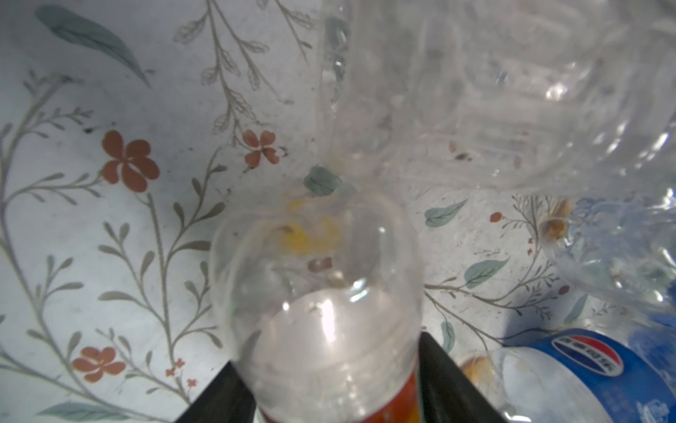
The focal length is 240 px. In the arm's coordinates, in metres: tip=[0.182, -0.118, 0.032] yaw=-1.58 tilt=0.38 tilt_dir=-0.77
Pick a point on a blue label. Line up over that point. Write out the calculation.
Blue label: pixel (611, 369)
Going straight down, the gripper lands at: (322, 311)
Offset right in the picture ≈ 0.134 m
Offset up in the picture ≈ -0.025 m
Picture right, in the arm's axes = (cos(yaw), sin(yaw)) = (cos(-1.58), sin(-1.58)) = (-0.009, -1.000)
Picture up, in the arm's axes = (-sin(yaw), cos(yaw)) = (1.000, -0.009)
Move = offset right * picture right + offset up * picture up = 0.134 * (-0.009, -1.000) + (-0.025) * (1.000, -0.009) = (-0.026, -0.134) m
New position = tip + move = (0.182, -0.118) + (-0.026, -0.134) = (0.156, -0.252) m
Distance to move = sqrt((-0.026)^2 + (-0.134)^2) = 0.136 m
Lined up to begin with (within 0.02 m)? 0.136 >= 0.02, so no
